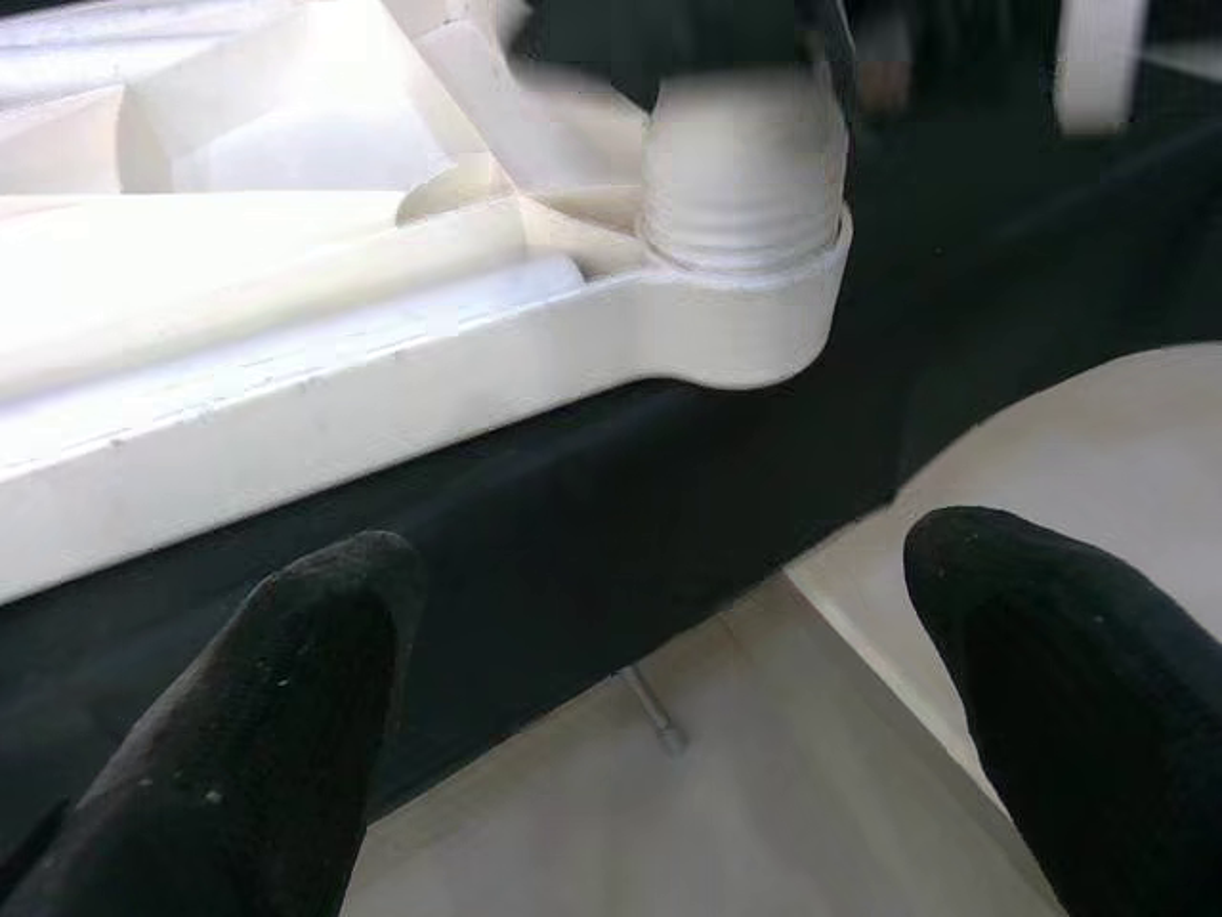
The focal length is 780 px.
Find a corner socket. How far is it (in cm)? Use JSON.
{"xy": [743, 249], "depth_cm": 18.4}
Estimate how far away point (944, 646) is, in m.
0.091
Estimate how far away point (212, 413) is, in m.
0.167
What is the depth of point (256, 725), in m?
0.062
